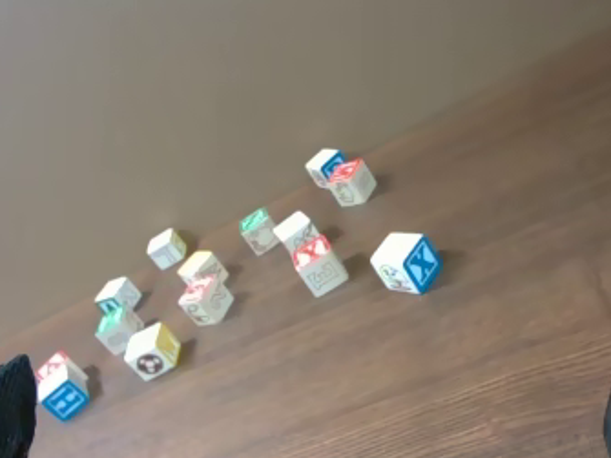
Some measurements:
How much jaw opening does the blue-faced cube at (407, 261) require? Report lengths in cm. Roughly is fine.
4 centimetres.
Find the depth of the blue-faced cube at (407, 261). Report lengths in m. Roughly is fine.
0.39 metres.
